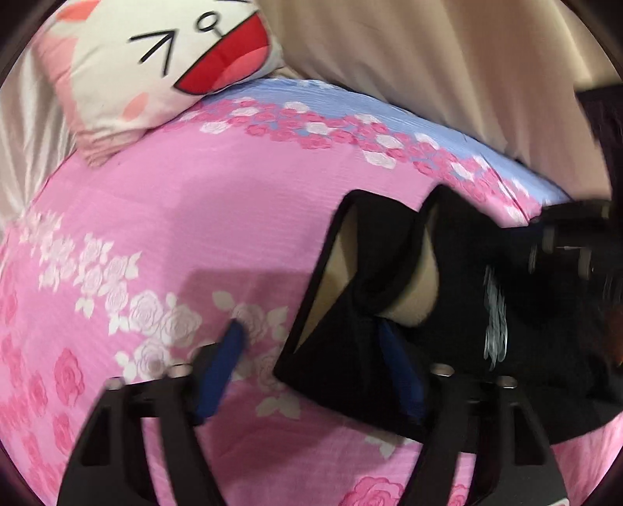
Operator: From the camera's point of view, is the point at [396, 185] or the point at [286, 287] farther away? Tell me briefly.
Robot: The farther one is the point at [396, 185].
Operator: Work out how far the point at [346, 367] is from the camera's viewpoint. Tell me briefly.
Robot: About 10.0 cm.
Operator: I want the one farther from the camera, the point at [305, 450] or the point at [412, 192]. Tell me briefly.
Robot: That would be the point at [412, 192].
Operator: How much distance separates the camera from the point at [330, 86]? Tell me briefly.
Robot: 34.7 cm, roughly.
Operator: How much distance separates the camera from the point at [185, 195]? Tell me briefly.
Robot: It's roughly 17.1 cm from the lens.
